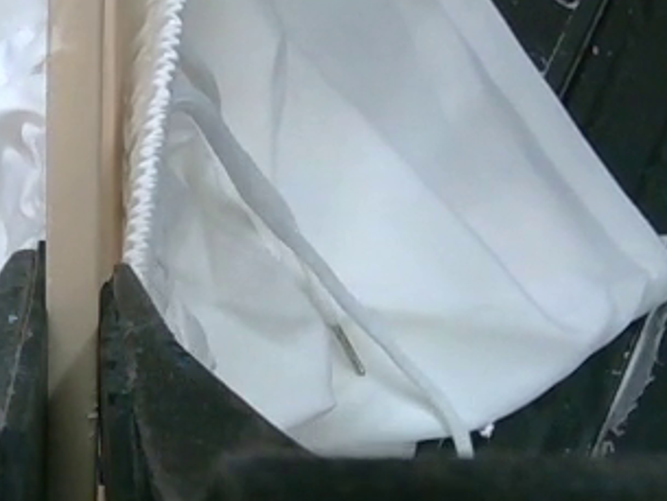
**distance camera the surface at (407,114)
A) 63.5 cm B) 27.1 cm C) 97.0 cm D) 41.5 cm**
D

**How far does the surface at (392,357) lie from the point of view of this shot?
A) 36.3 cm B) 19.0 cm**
A

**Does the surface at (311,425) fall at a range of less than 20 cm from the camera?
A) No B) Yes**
A

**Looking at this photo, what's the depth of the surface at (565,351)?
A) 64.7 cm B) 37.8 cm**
B

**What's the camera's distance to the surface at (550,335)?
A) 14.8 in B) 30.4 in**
A

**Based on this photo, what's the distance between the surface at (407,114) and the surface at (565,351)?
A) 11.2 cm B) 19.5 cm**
A

